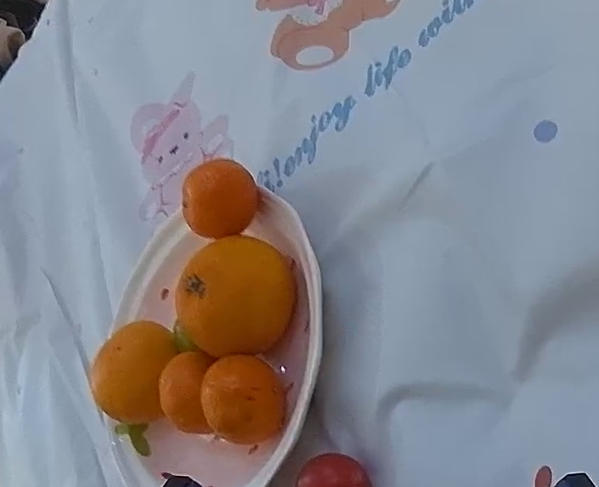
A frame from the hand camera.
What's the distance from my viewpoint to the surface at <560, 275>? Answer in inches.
6.8
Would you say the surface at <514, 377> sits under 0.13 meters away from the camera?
no
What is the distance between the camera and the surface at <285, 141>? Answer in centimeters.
31.1
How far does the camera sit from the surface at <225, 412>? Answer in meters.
0.234
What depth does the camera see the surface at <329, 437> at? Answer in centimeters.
22.5
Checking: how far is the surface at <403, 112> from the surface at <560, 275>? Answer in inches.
4.6
